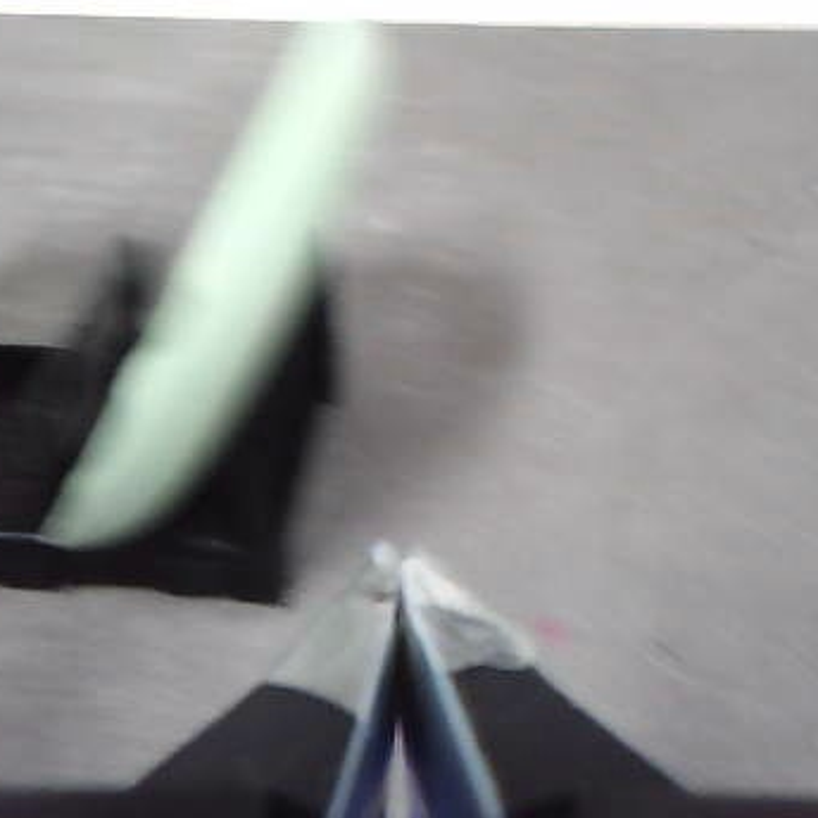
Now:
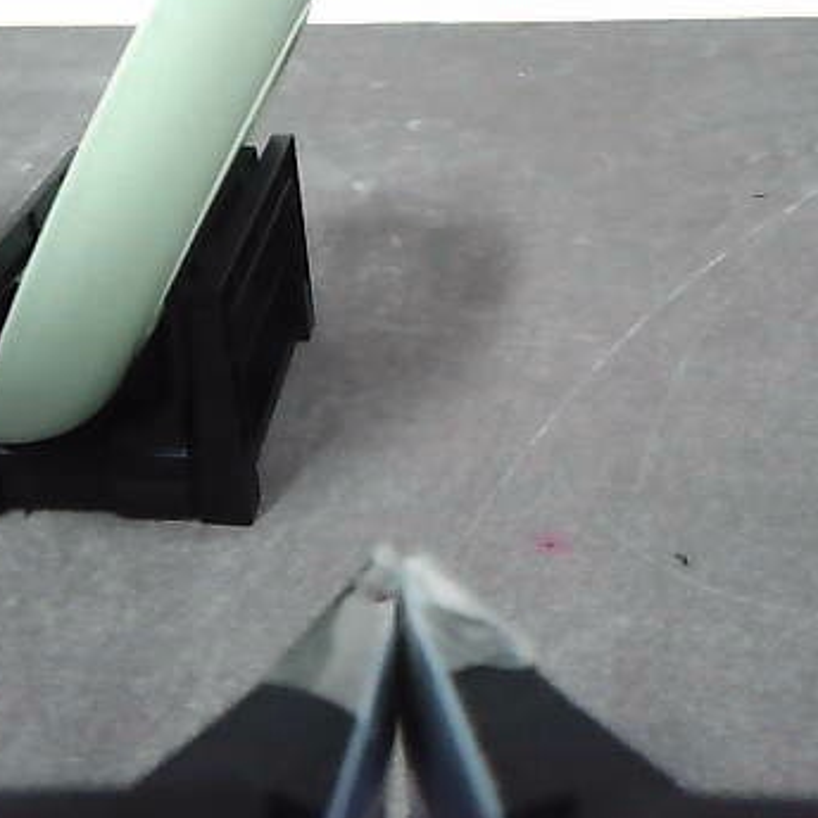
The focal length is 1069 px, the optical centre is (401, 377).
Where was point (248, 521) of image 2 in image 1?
[278, 599]
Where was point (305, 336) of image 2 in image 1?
[328, 401]
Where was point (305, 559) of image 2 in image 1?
hidden
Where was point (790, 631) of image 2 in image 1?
[754, 724]
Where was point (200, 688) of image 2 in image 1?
hidden
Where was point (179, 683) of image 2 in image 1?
hidden
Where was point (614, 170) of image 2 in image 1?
[620, 211]
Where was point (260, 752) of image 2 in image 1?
on the gripper
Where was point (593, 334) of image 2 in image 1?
[592, 401]
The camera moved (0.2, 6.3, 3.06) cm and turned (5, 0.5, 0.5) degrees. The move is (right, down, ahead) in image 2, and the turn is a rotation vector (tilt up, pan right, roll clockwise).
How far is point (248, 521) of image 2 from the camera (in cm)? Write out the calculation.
Match in image 1: (278, 599)
Lens distortion: small
With the camera's turn undone = (278, 599) rotated by (-5, -0.5, -0.5) degrees = (268, 700)
Disparity in y = 700 - 521 = 179 px
Pixels from centre = 700 - 377 = 323 px
Depth = (focal length * move down - pixels from centre * move ahead) / disparity = (1069 * 6.3 - 323 * 3.06) / 179 = (6734.7 - 988.38) / 179 = 5746.32 / 179 = 32.1 cm
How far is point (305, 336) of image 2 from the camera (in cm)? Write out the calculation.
Match in image 1: (328, 401)
Lens distortion: small
With the camera's turn undone = (328, 401) rotated by (-5, -0.5, -0.5) degrees = (319, 495)
Disparity in y = 495 - 336 = 159 px
Pixels from centre = 495 - 377 = 118 px
Depth = (focal length * move down - pixels from centre * move ahead) / disparity = (1069 * 6.3 - 118 * 3.06) / 159 = (6734.7 - 361.08) / 159 = 6373.62 / 159 = 40.1 cm
